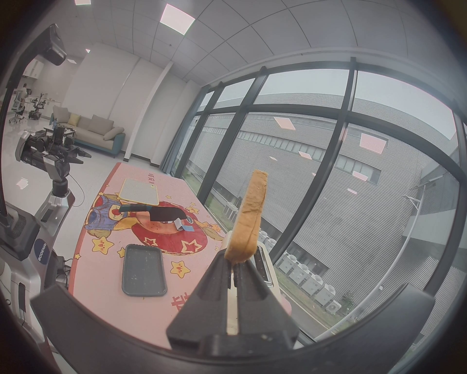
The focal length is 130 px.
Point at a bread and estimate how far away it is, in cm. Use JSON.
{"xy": [242, 244], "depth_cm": 6.6}
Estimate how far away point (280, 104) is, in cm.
137.4
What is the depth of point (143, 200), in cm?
54.2
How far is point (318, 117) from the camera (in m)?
1.053
